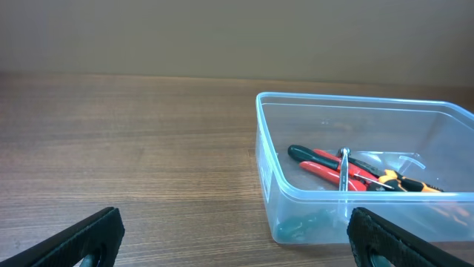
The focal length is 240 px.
How far do I need to slide sideways to line up with the container at (x=409, y=136) (mm)? Answer: 282 millimetres to the right
In this picture, how far from the camera is the container at (x=409, y=136) (mm)? Answer: ~392 millimetres
